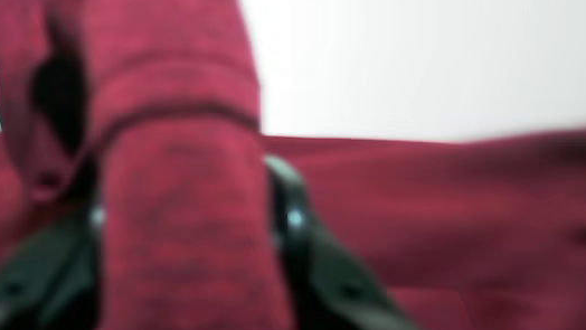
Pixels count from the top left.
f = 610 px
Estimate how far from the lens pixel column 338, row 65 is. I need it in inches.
I'd say 9.2 inches.
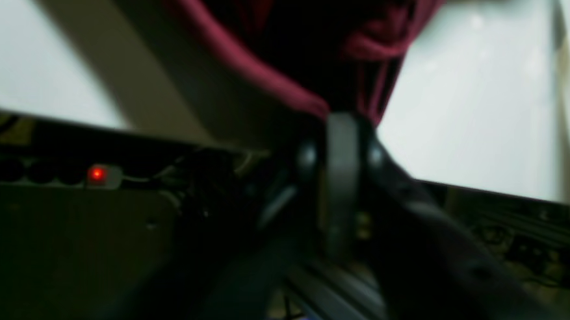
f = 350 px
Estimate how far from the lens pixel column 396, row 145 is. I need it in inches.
I'd say 5.6 inches.
